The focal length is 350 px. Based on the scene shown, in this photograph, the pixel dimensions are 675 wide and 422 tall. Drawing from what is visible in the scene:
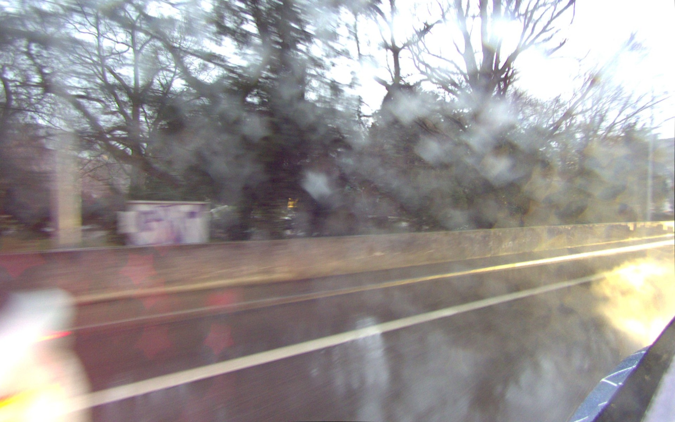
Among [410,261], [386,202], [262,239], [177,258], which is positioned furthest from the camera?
[386,202]

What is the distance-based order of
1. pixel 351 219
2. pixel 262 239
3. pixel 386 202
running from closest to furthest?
pixel 262 239 < pixel 351 219 < pixel 386 202

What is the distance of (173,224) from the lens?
22.1ft

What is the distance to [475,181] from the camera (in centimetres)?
1329

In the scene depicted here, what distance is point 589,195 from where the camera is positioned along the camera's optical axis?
17.4 meters

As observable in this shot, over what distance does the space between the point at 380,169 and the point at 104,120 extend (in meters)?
6.97

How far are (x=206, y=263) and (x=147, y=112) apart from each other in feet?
10.6

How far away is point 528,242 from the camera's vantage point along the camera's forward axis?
11.7 meters

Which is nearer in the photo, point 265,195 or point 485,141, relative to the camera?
point 265,195

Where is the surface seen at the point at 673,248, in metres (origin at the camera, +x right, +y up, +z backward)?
(19.12, -2.25, -19.63)

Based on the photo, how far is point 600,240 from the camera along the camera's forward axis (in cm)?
1462

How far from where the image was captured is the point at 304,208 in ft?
29.1

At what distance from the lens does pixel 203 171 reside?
8.09m

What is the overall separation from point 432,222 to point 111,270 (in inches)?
323

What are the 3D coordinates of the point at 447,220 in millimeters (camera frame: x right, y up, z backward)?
(3597, -401, -11018)

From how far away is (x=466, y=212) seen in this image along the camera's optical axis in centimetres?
1130

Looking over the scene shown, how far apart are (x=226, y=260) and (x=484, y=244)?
7600 millimetres

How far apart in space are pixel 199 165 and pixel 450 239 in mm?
6658

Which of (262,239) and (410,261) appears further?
(410,261)

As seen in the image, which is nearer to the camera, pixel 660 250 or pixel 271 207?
pixel 271 207

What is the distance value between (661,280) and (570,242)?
621cm

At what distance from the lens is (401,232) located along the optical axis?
8.50 metres

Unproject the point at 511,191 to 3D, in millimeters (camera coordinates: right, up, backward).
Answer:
(6835, 583, -13372)
